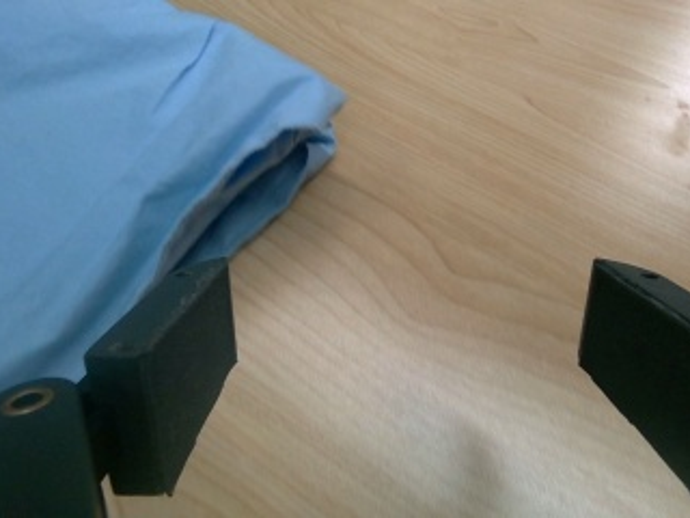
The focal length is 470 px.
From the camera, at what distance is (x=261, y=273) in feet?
0.583

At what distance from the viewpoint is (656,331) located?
72 mm

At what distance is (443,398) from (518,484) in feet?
0.106

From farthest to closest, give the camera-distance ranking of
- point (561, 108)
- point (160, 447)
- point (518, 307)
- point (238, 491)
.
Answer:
point (561, 108), point (518, 307), point (238, 491), point (160, 447)

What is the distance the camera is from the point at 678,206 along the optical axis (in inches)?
7.42

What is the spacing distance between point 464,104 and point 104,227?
6.61 inches

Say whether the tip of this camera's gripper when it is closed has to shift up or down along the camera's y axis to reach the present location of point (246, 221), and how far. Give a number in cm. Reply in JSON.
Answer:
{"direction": "up", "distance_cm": 2.1}

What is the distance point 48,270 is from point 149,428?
10.7 cm

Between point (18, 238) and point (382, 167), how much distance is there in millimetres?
136

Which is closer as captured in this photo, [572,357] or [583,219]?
[572,357]

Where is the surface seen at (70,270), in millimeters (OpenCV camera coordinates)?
(-83, 4, 145)

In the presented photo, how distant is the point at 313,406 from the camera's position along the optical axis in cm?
15.0

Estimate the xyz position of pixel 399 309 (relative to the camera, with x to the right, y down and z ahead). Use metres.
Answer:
(0.020, 0.018, 0.167)

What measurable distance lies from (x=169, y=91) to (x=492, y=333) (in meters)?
0.152

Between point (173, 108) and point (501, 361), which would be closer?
point (501, 361)

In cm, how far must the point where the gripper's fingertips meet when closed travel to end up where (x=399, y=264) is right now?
6.6

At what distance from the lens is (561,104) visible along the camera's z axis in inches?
8.88

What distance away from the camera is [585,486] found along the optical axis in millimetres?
133

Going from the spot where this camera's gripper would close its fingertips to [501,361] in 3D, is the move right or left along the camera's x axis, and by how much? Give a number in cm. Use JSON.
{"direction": "right", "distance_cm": 3.9}

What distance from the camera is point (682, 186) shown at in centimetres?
19.4

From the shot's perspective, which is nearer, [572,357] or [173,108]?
[572,357]

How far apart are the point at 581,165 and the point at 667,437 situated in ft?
0.524

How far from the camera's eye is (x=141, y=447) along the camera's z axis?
6.3 cm

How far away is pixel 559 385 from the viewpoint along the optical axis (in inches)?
5.91

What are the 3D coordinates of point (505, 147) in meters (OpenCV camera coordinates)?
(0.073, -0.051, 0.210)

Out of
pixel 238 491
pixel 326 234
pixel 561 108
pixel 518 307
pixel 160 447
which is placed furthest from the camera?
pixel 561 108

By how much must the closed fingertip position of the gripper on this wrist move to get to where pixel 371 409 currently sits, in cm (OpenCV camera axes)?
(-0.5, 4.1, 3.7)
